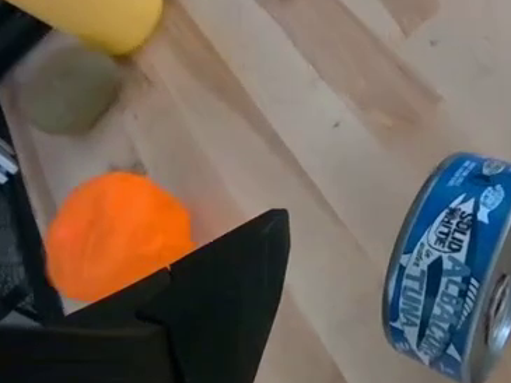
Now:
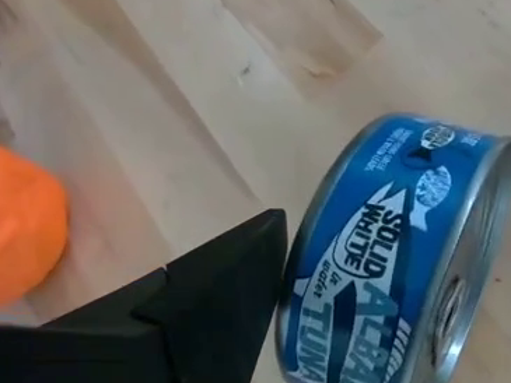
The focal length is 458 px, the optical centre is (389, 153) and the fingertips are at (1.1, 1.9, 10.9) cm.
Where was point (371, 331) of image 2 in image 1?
[452, 287]
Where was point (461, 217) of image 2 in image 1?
out of view
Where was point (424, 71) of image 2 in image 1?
[476, 125]
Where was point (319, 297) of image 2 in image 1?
[417, 266]
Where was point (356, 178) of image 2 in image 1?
[441, 190]
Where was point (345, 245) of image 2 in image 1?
[435, 232]
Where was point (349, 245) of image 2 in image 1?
[437, 232]
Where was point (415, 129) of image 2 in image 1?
[477, 161]
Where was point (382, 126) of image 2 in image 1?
[455, 160]
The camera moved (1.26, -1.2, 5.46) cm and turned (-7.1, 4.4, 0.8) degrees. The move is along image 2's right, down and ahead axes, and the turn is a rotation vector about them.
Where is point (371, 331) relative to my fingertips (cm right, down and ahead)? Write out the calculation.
Match in image 1: (452, 287)
Lens distortion: small
With the camera's turn undone = (452, 287) rotated by (7.1, -4.4, -0.8) degrees = (417, 226)
Disparity in y = 226 - 331 = -105 px
Pixels from centre = 226 - 153 = 73 px
Depth = (focal length · move down - pixels from centre · move ahead) / disparity = (458 · (-1.2) - 73 · 5.46) / (-105) = (-549.6 - 398.58) / (-105) = -948.18 / (-105) = 9.0 cm
Right of the camera = (x - centre x) · depth / focal length = (371 - 389) · 9.0 / 458 = -0.4 cm
Down from the camera = (y - centre y) · depth / focal length = (331 - 153) · 9.0 / 458 = 3.5 cm
Offset = (right, down, depth) - fingertips = (-0.4, 3.5, 9.0) - (1.1, 1.9, 10.9) = (-1.5, 1.6, -1.9) cm
Is that point where the fingertips would close? yes
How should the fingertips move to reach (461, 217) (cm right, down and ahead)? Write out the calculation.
Match in image 1: out of view, so can't triangulate
Depth by eye ≈ 9.2 cm
Right of the camera = (x - centre x) · depth / focal length = (461 - 389) · 9.2 / 458 = 1.4 cm
Down from the camera = (y - centre y) · depth / focal length = (217 - 153) · 9.2 / 458 = 1.3 cm
Offset = (right, down, depth) - fingertips = (1.4, 1.3, 9.2) - (1.1, 1.9, 10.9) = (0.3, -0.6, -1.7) cm
Is that point where the fingertips would close? maybe
